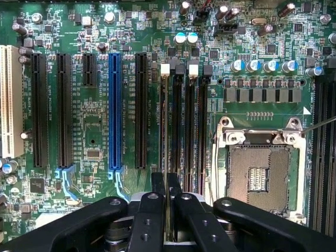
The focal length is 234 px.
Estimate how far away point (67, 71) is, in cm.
18.2
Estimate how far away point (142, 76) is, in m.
0.18
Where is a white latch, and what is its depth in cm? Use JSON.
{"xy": [164, 69], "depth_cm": 16.9}
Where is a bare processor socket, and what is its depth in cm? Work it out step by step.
Location: (258, 174)
Edges: (211, 160), (305, 170)
Size in the image = √((305 − 211)² + (170 − 160)²) = 95 px
Physical size ≈ 7.8 cm
Depth = focal length × physical size ÷ size in the image = 234 × 7.8 ÷ 95 = 19.2 cm
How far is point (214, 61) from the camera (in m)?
0.18
